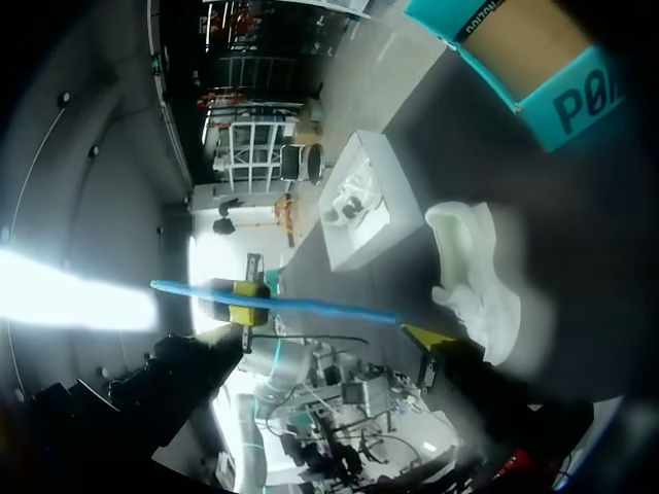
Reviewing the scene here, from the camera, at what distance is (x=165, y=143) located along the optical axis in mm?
2903

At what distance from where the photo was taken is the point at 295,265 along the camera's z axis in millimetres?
1831

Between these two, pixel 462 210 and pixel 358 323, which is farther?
pixel 358 323

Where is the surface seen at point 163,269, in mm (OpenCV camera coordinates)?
(-3608, 438, 3948)

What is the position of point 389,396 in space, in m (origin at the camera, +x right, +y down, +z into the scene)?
(0.675, 1.487, 1.761)

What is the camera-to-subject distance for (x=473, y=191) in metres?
0.319

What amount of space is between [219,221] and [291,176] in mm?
3271

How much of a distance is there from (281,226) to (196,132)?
3.017 meters

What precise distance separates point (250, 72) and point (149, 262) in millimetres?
4609

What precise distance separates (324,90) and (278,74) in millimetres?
1885

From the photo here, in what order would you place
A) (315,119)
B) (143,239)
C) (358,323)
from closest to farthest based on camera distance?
(358,323), (315,119), (143,239)

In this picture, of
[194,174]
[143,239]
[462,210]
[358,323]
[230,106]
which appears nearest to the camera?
[462,210]

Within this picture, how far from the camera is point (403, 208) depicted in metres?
0.444

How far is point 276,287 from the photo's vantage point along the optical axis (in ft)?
9.556

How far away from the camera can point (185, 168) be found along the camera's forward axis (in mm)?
3937

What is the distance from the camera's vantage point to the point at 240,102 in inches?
102.13

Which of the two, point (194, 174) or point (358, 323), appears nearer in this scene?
point (358, 323)

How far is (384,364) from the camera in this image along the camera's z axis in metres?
0.642

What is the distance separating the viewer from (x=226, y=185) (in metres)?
4.784

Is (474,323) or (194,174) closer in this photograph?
(474,323)

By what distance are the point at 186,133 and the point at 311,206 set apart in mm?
3166

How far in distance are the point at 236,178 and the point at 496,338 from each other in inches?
204.51

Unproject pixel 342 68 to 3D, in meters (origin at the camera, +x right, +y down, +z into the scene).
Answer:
(0.256, -2.395, 2.128)
